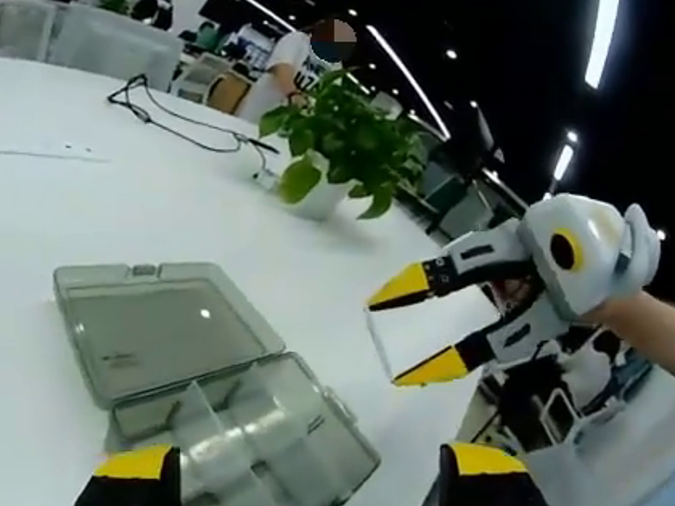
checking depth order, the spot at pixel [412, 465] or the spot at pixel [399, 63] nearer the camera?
the spot at pixel [412, 465]
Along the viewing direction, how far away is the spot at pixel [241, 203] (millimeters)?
about 556 mm
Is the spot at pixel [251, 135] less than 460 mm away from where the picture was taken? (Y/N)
N
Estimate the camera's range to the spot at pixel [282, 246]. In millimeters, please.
about 522 mm
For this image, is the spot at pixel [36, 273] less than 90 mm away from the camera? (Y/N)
N
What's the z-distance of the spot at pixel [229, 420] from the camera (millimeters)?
about 217 mm
